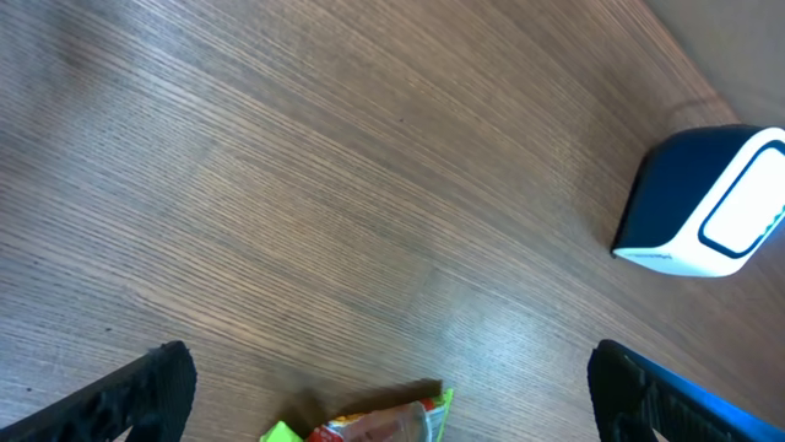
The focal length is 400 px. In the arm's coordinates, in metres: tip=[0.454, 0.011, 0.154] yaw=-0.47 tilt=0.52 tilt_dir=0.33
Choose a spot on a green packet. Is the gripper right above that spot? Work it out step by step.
Green packet: at (412, 421)
Where the gripper would land: (293, 252)
Error right in the image ≈ 0.075 m
Error up in the image ≈ -0.118 m
Image right, in the arm's axes = (cos(yaw), sin(yaw)) = (cos(-0.47), sin(-0.47)) = (0.892, -0.453)
Image up, in the arm's axes = (-sin(yaw), cos(yaw)) = (0.453, 0.892)
Move = error right * image right + error up * image up = 0.075 * (0.892, -0.453) + (-0.118) * (0.453, 0.892) = (0.013, -0.139) m
Target = tip + move = (0.454, 0.011) + (0.013, -0.139) = (0.467, -0.128) m
Distance to move = sqrt(0.013^2 + (-0.139)^2) = 0.140 m
Lined up (within 0.02 m)? 0.140 >= 0.02, so no
